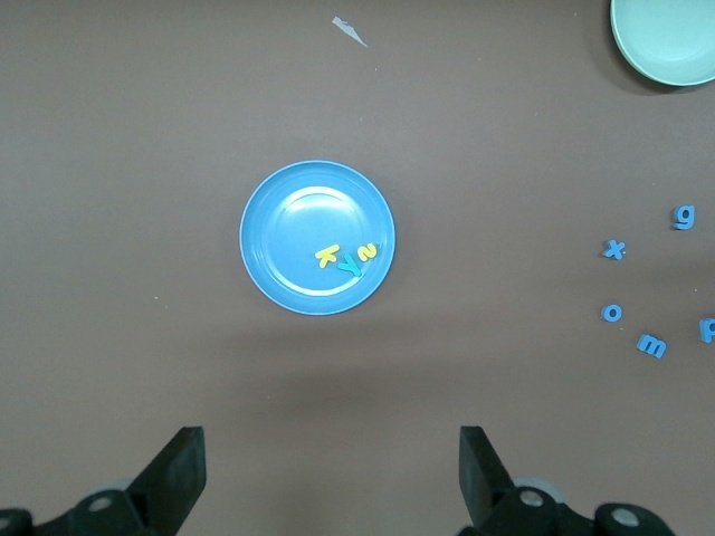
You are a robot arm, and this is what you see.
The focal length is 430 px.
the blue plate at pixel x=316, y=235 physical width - 198 millimetres.
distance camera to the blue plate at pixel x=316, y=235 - 571 millimetres.
